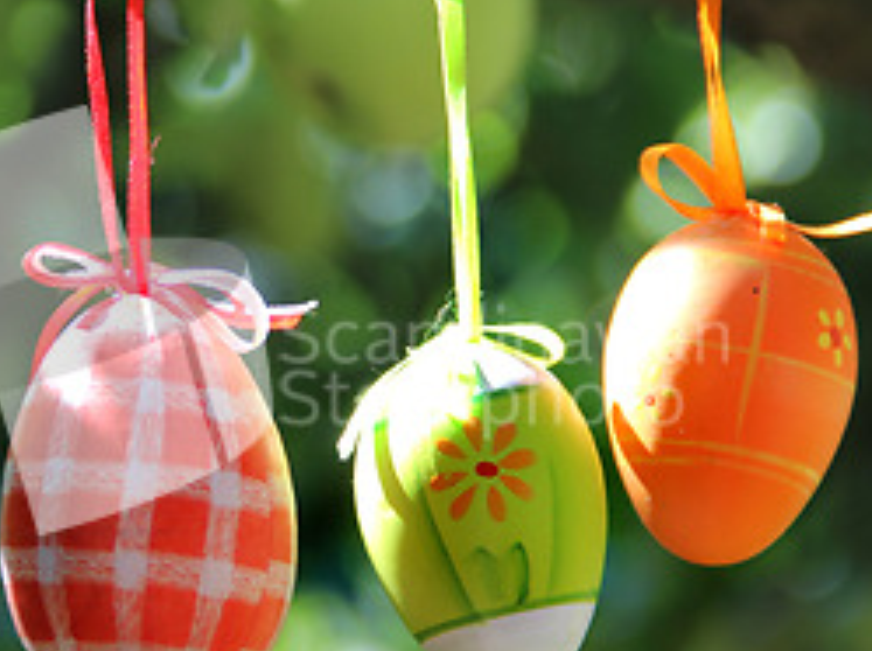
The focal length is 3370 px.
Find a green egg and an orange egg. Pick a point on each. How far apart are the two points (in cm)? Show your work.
Green egg: pixel (485, 512), depth: about 48.9 cm
Orange egg: pixel (726, 383), depth: about 49.7 cm
Offset across the image: about 4.1 cm
Depth offset = 49.7 - 48.9 = 0.8 cm
Total distance = sqrt(offset across the image^2 + depth offset^2) = sqrt(4.1^2 + 0.8^2) = 4.2 cm
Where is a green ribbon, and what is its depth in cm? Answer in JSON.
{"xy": [464, 218], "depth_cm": 49.1}
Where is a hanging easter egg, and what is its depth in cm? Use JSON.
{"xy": [141, 463], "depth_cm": 48.6}
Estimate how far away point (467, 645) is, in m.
0.496
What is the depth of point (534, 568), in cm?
49.2
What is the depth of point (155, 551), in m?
0.484
